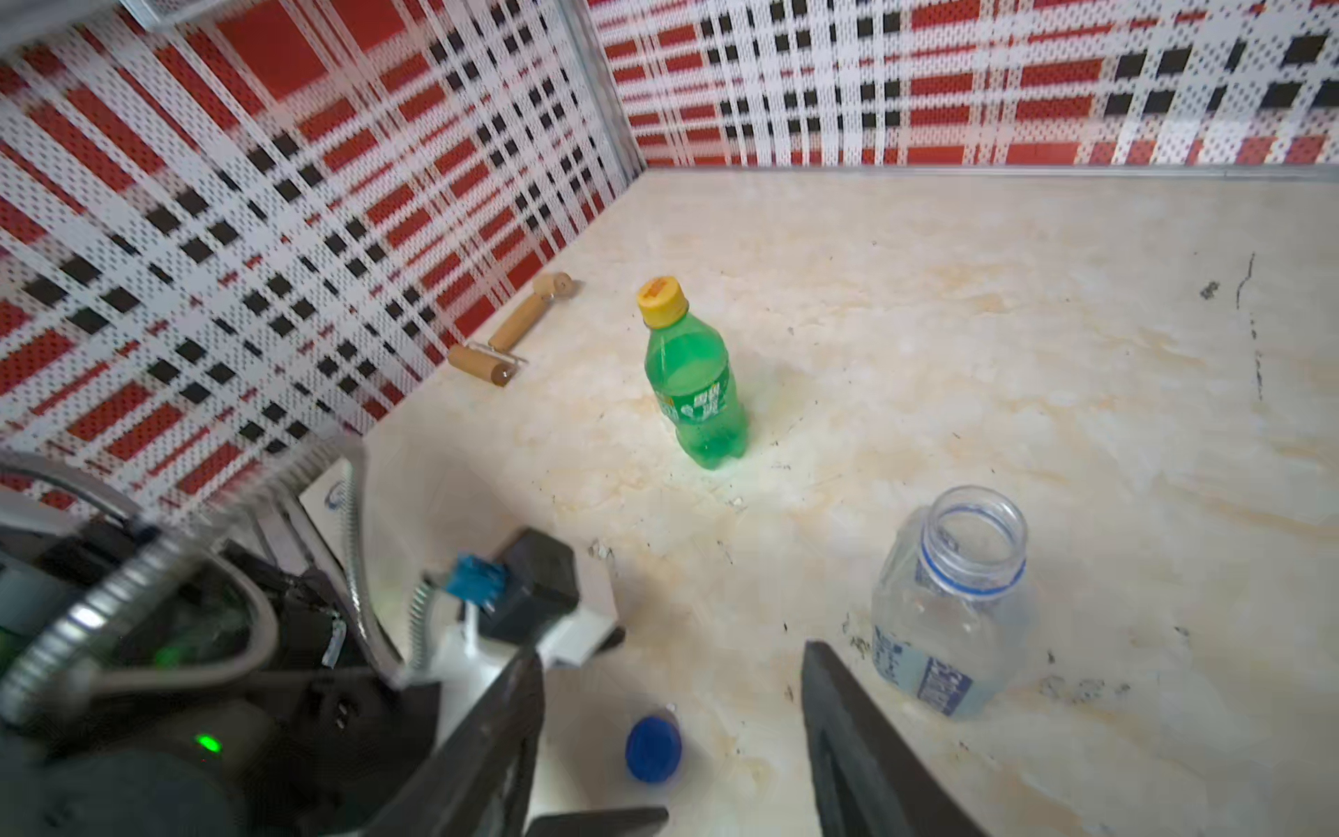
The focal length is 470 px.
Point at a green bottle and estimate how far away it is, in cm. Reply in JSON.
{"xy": [696, 391], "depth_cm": 32.9}
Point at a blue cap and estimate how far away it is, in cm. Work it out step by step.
Pixel: (652, 748)
Opposite edges: (625, 747), (683, 747)
Size in the image = 683 - 625 = 58 px
Physical size: about 3.7 cm
Depth = focal length * physical size / size in the image = 470 * 3.7 / 58 = 30.0 cm
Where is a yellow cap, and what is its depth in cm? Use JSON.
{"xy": [662, 300], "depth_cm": 29.9}
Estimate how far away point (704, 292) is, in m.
0.565
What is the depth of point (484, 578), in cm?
16.6
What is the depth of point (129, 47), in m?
0.432
